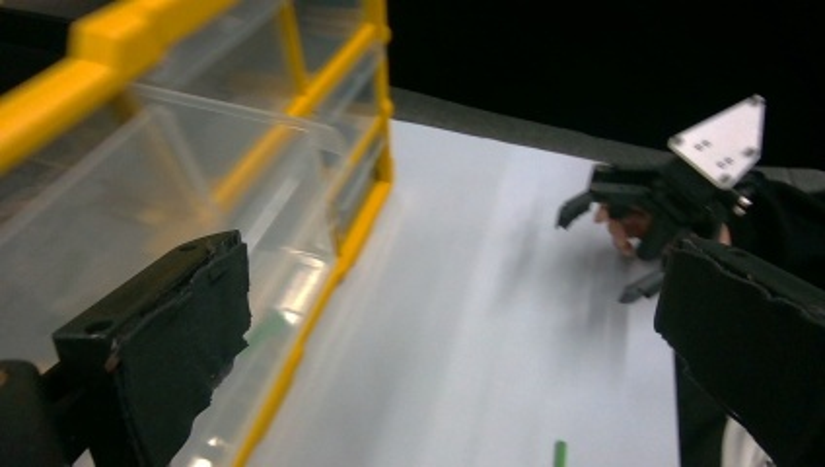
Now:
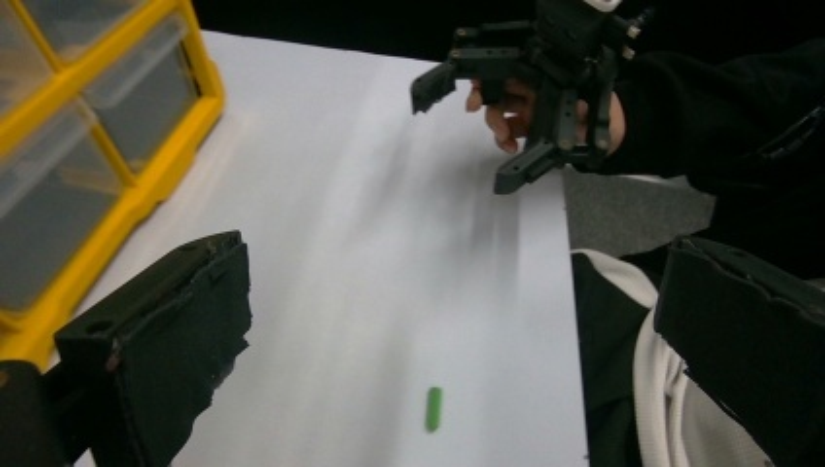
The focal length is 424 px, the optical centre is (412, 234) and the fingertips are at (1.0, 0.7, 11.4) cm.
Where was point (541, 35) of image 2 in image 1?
[665, 181]
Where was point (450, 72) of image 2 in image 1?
[587, 200]
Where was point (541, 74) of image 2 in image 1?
[662, 210]
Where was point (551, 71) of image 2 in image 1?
[671, 210]
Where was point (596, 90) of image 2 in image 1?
[708, 227]
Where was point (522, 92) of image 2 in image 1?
[641, 210]
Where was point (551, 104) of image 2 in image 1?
[668, 232]
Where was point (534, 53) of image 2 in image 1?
[657, 194]
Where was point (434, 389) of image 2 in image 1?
[560, 442]
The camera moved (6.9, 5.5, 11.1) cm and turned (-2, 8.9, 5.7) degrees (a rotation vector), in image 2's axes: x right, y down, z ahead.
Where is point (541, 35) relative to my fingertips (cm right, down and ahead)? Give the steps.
Same point in image 1: (665, 181)
Lens distortion: small
With the camera's turn undone = (665, 181) rotated by (2, -8.9, -5.7) degrees = (577, 150)
Disparity in y = 150 - 35 = 115 px
Pixels from centre = 150 - 234 = -84 px
Depth = (focal length * move down - pixels from centre * move ahead) / disparity = (424 * 5.5 - (-84) * 11.1) / 115 = (2332 - (-932.4)) / 115 = 3264.4 / 115 = 28.4 cm
Right of the camera = (x - centre x) * depth / focal length = (541 - 412) * 28.4 / 424 = 8.6 cm
Down from the camera = (y - centre y) * depth / focal length = (35 - 234) * 28.4 / 424 = -13.3 cm
From the fingertips = (right, down, depth) - fingertips = (8.6, -13.3, 28.4) - (1.0, 0.7, 11.4) = (7.6, -14.0, 17.0) cm
Between the fingers? no
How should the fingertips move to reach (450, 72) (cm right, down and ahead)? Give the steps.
Same point in image 1: (587, 200)
Lens distortion: small
With the camera's turn undone = (587, 200) rotated by (2, -8.9, -5.7) degrees = (510, 174)
Disparity in y = 174 - 72 = 102 px
Pixels from centre = 174 - 234 = -60 px
Depth = (focal length * move down - pixels from centre * move ahead) / disparity = (424 * 5.5 - (-60) * 11.1) / 102 = (2332 - (-666)) / 102 = 2998 / 102 = 29.4 cm
Right of the camera = (x - centre x) * depth / focal length = (450 - 412) * 29.4 / 424 = 2.6 cm
Down from the camera = (y - centre y) * depth / focal length = (72 - 234) * 29.4 / 424 = -11.2 cm
From the fingertips = (right, down, depth) - fingertips = (2.6, -11.2, 29.4) - (1.0, 0.7, 11.4) = (1.6, -11.9, 18.0) cm
Between the fingers? no
